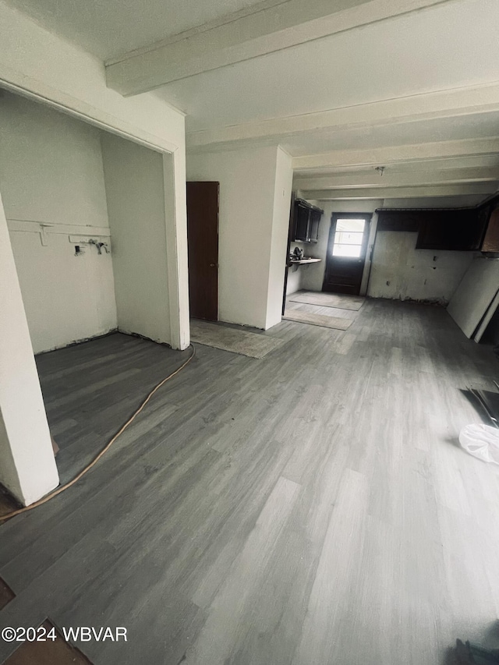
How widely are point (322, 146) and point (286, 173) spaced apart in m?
0.65

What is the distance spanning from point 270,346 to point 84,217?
3.03m

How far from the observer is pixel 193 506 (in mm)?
1523

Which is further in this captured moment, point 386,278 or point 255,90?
point 386,278

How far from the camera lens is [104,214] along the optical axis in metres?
3.80

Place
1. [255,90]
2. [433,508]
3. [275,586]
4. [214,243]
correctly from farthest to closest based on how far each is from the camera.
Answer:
1. [214,243]
2. [255,90]
3. [433,508]
4. [275,586]

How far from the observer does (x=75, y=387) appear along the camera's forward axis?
2.65m

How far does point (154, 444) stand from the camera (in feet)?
6.47

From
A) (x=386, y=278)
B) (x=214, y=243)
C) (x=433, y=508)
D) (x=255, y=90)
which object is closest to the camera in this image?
(x=433, y=508)

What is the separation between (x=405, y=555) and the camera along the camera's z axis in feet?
4.31

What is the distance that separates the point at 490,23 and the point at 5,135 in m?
4.10

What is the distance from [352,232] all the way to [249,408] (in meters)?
7.33

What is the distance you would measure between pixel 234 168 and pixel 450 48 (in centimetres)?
283

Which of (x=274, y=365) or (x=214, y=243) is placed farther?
(x=214, y=243)

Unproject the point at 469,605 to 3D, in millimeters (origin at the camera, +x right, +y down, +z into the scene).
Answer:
(922, 1142, 1133)

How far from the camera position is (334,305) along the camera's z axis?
6.78 metres

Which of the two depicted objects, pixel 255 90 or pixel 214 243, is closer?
pixel 255 90

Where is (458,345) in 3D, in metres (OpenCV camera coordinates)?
(3.37, 0.21, 4.38)

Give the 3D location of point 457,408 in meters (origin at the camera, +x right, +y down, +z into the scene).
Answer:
(1.99, 0.72, 2.59)

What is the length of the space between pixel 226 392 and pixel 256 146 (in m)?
3.44

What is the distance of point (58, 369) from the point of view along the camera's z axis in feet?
9.77

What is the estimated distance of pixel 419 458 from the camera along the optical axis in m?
1.95

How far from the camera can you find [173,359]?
132 inches
